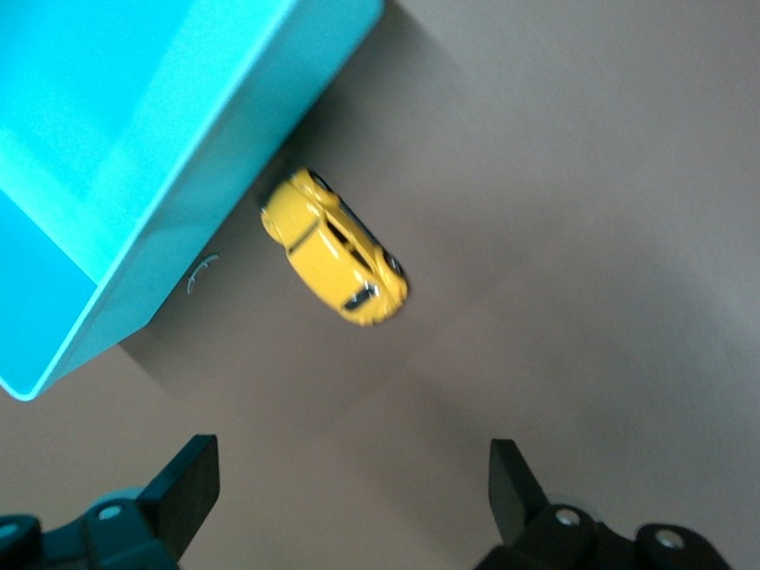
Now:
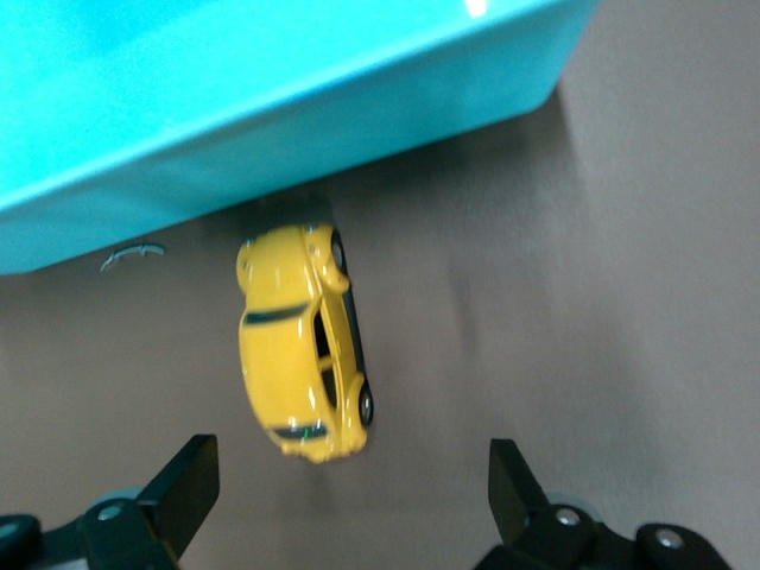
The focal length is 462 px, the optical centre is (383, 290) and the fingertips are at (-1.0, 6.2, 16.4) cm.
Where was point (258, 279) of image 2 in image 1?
[282, 226]
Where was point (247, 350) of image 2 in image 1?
[299, 268]
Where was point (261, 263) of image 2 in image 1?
[278, 215]
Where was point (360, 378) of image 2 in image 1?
[378, 247]
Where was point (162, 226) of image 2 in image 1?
[206, 241]
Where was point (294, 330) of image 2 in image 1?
[318, 237]
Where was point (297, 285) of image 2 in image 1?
[305, 212]
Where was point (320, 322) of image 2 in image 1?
[331, 225]
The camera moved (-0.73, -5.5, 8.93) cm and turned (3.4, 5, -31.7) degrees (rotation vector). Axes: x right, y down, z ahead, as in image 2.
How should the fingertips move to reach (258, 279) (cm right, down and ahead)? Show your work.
In image 1: (282, 226)
Lens distortion: small
Without the rotation = (282, 226) rotated by (-3.4, -5, 31.7) degrees = (284, 197)
Shift in y = 197 - 279 = -82 px
Pixels from centre = 197 - 290 = -93 px
Depth = (focal length * move down - pixels from centre * move ahead) / shift = (462 * (-5.5) - (-93) * 8.93) / (-82) = (-2541 - (-830.49)) / (-82) = -1710.51 / (-82) = 20.9 cm
Right of the camera = (x - centre x) * depth / focal length = (258 - 383) * 20.9 / 462 = -5.7 cm
Down from the camera = (y - centre y) * depth / focal length = (279 - 290) * 20.9 / 462 = -0.5 cm
From the fingertips = (right, down, depth) - fingertips = (-5.7, -0.5, 20.9) - (-1.0, 6.2, 16.4) = (-4.7, -6.7, 4.5) cm
Would closing now pinch that exact spot? no
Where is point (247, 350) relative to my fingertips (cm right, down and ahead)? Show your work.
In image 1: (299, 268)
Lens distortion: small
Without the rotation = (299, 268) rotated by (-3.4, -5, 31.7) degrees = (276, 242)
Shift in y = 242 - 350 = -108 px
Pixels from centre = 242 - 290 = -48 px
Depth = (focal length * move down - pixels from centre * move ahead) / shift = (462 * (-5.5) - (-48) * 8.93) / (-108) = (-2541 - (-428.64)) / (-108) = -2112.36 / (-108) = 19.6 cm
Right of the camera = (x - centre x) * depth / focal length = (247 - 383) * 19.6 / 462 = -5.8 cm
Down from the camera = (y - centre y) * depth / focal length = (350 - 290) * 19.6 / 462 = 2.5 cm
From the fingertips = (right, down, depth) - fingertips = (-5.8, 2.5, 19.6) - (-1.0, 6.2, 16.4) = (-4.8, -3.7, 3.2) cm
Would closing now pinch that exact spot? no
